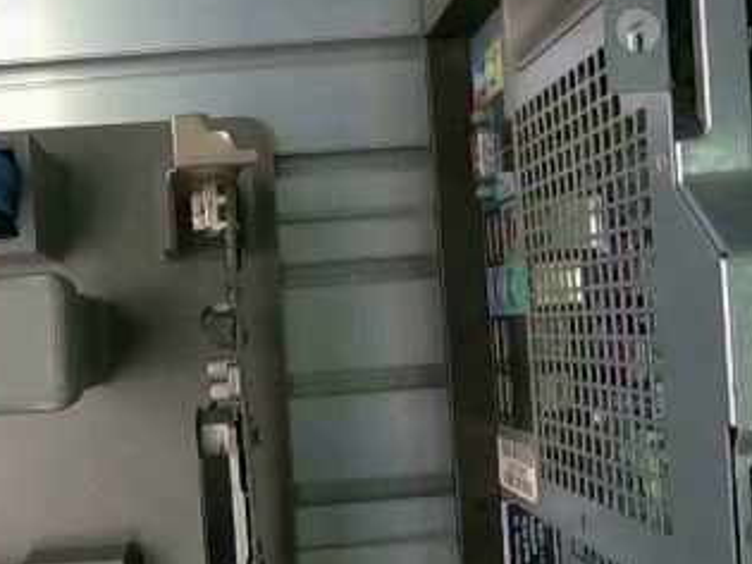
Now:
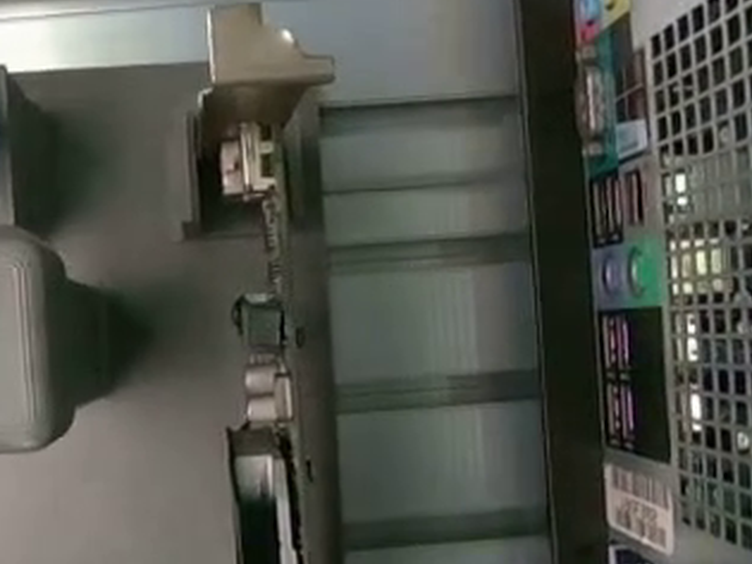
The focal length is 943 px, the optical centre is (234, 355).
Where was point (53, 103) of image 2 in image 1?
[65, 153]
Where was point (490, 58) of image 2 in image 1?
[410, 115]
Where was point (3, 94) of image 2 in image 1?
[27, 151]
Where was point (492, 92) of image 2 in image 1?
[412, 142]
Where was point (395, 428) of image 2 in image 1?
[335, 409]
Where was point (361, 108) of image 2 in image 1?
[309, 155]
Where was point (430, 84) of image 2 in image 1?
[363, 137]
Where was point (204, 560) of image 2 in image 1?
[177, 507]
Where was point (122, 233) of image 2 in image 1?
[119, 255]
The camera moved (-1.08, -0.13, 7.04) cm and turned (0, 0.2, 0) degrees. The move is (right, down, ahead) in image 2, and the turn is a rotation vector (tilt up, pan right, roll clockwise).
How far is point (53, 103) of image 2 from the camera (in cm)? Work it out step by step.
In image 1: (65, 153)
Lens distortion: small
Without the rotation = (65, 153) rotated by (0, -0.2, 0) degrees = (62, 153)
Parallax in y = 153 − 103 = 50 px
Pixels from centre = 153 − 355 = -202 px
Depth = (focal length × move down − pixels from centre × move ahead) / parallax = (943 × (-0.13) − (-202) × 7.04) / 50 = (-122.59 − (-1422.08)) / 50 = 1299.49 / 50 = 26.0 cm
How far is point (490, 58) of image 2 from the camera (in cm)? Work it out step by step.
In image 1: (410, 115)
Lens distortion: small
Without the rotation = (410, 115) rotated by (0, -0.2, 0) degrees = (407, 115)
Parallax in x = 407 − 490 = -83 px
Pixels from centre = 407 − 234 = 173 px
Depth = (focal length × move right − pixels from centre × move ahead) / parallax = (943 × (-1.08) − 173 × 7.04) / (-83) = (-1018.44 − 1217.92) / (-83) = -2236.36 / (-83) = 26.9 cm
